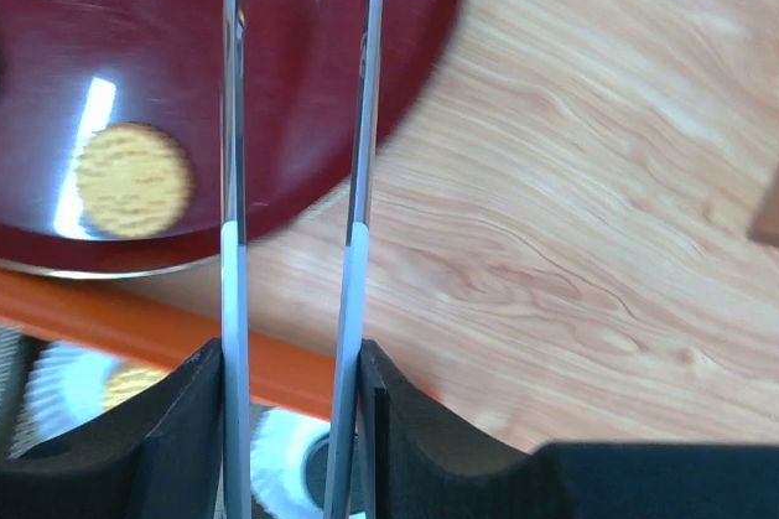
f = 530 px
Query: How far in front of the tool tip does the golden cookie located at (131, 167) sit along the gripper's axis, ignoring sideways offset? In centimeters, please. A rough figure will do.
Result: Roughly 10 centimeters
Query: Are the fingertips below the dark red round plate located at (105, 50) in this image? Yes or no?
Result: Yes
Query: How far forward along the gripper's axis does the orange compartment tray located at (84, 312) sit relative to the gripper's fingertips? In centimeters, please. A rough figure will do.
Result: Roughly 5 centimeters
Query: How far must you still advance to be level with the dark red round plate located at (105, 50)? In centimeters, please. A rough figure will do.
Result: Roughly 13 centimeters
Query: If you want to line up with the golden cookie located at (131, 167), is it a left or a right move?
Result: Left
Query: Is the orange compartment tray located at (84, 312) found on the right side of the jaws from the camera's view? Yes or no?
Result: No
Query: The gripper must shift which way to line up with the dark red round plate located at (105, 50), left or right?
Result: Left
